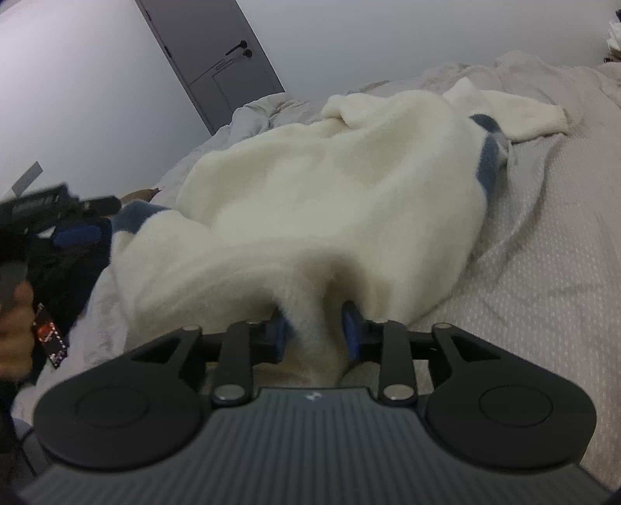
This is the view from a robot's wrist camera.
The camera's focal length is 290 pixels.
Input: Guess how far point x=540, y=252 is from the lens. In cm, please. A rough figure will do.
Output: Maybe 15 centimetres.
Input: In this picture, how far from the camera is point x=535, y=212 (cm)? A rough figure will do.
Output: Approximately 18 centimetres.
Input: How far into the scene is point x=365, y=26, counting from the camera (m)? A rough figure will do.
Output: Roughly 0.97 metres from the viewpoint.
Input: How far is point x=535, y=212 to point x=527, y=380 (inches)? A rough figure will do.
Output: I'd say 7 inches.
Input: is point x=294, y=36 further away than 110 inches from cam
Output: no
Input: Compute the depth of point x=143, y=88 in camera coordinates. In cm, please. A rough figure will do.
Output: 179 centimetres from the camera.
